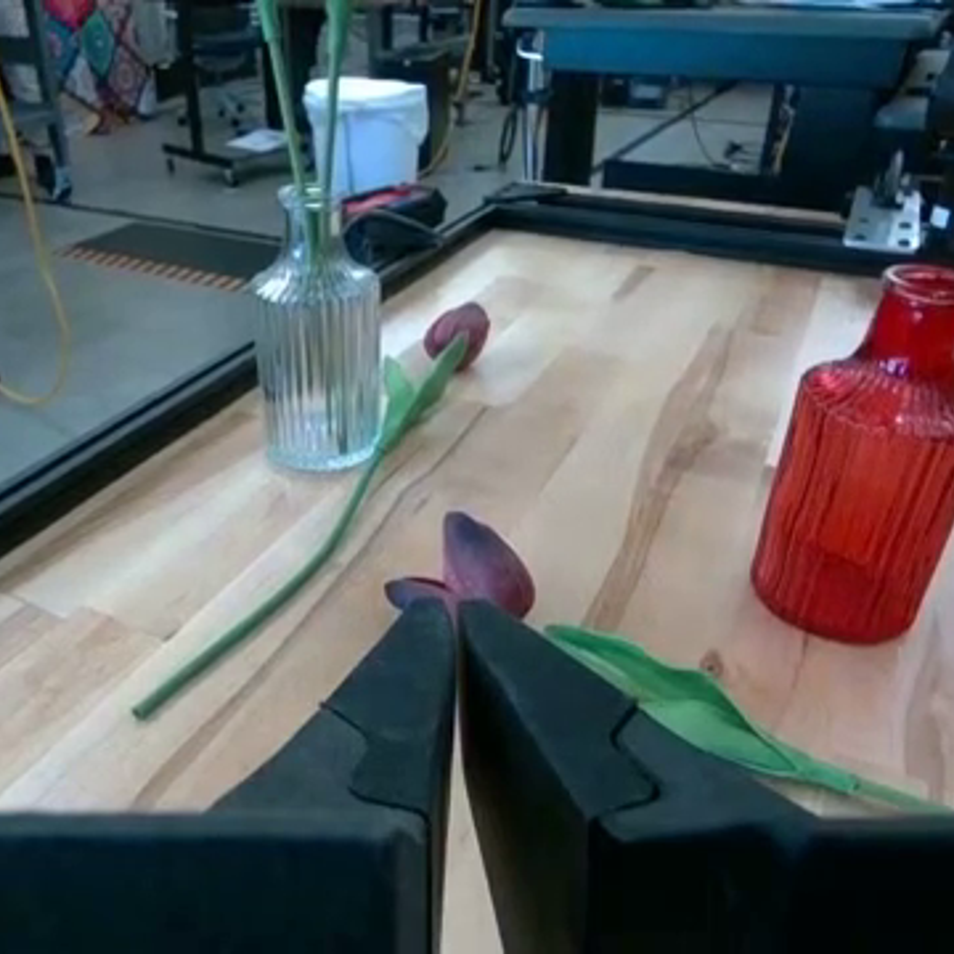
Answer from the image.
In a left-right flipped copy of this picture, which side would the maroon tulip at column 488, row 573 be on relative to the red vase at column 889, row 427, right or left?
right
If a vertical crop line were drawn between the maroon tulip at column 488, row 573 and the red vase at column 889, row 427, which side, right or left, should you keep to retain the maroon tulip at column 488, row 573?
left
